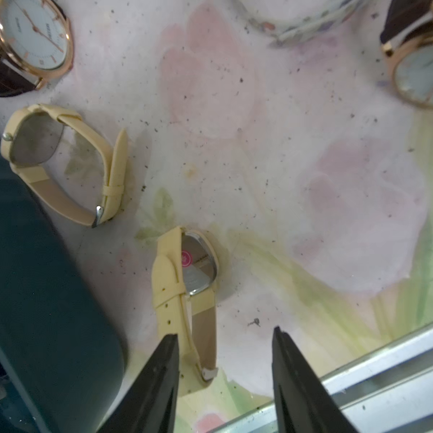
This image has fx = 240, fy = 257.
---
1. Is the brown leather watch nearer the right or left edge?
left
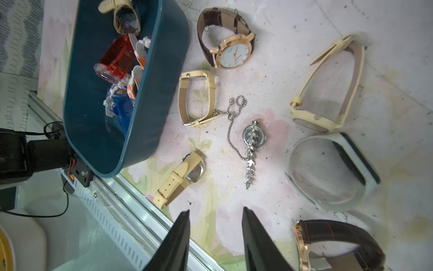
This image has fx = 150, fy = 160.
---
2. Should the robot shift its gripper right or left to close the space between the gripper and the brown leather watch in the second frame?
right
